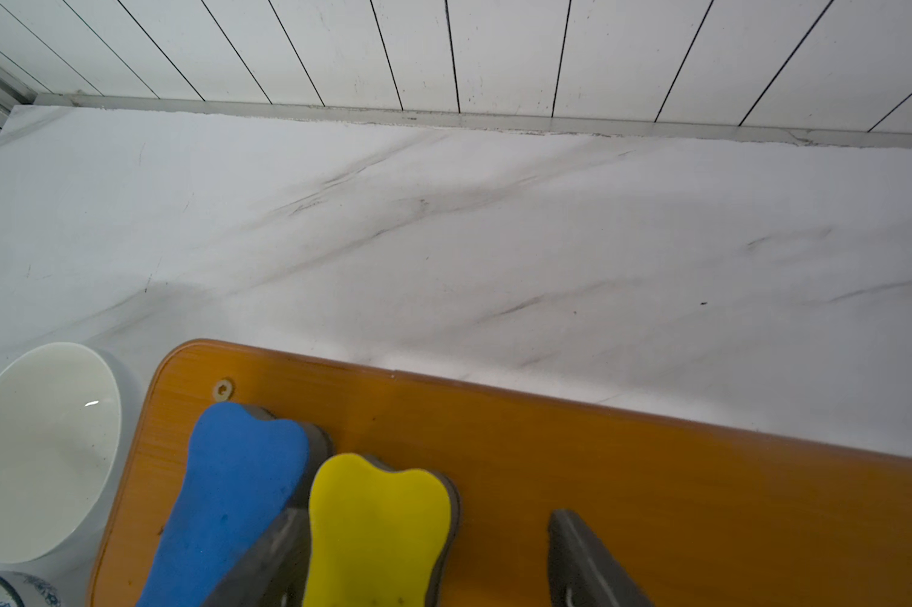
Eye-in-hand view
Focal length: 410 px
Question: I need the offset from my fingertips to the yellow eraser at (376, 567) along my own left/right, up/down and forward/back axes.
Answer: left by 1.3 centimeters, down by 1.3 centimeters and forward by 0.1 centimeters

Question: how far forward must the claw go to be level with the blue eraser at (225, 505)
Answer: 1.5 centimeters

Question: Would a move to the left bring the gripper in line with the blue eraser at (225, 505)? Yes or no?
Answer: yes

